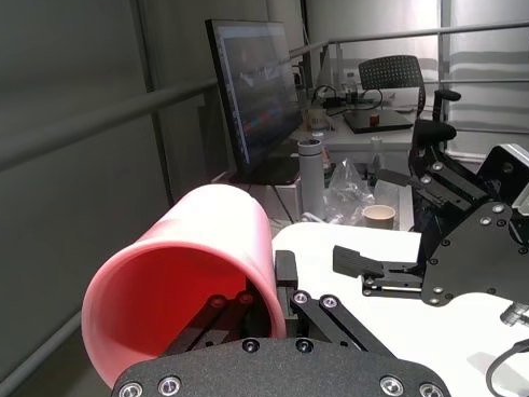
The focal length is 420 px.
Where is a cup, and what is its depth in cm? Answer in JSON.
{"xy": [378, 215], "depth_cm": 99.0}
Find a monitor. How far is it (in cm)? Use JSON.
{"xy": [249, 50], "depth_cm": 114.7}
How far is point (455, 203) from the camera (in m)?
0.248
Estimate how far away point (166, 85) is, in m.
1.460
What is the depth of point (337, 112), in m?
2.005
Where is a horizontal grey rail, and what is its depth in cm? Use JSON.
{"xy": [5, 154], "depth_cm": 61.4}
